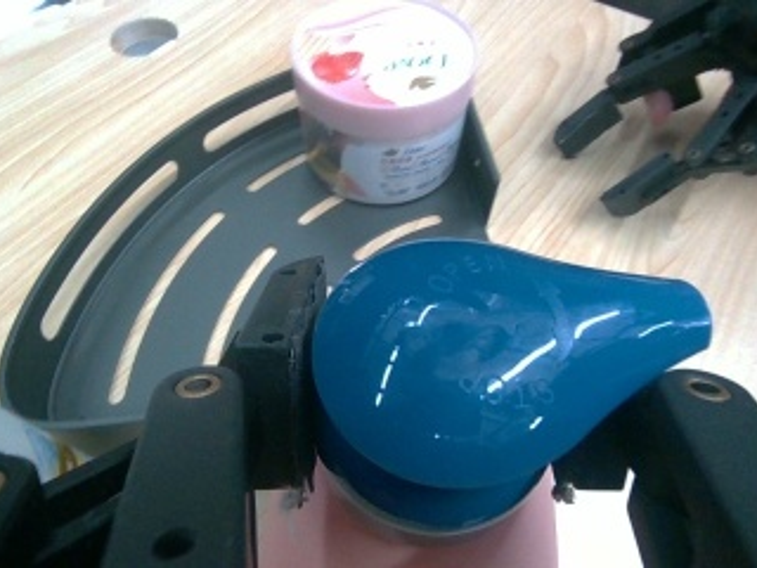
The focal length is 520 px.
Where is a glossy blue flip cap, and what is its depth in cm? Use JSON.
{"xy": [486, 346], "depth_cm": 7.3}
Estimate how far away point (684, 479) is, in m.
0.060
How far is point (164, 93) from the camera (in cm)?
35.1
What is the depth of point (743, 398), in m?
0.069
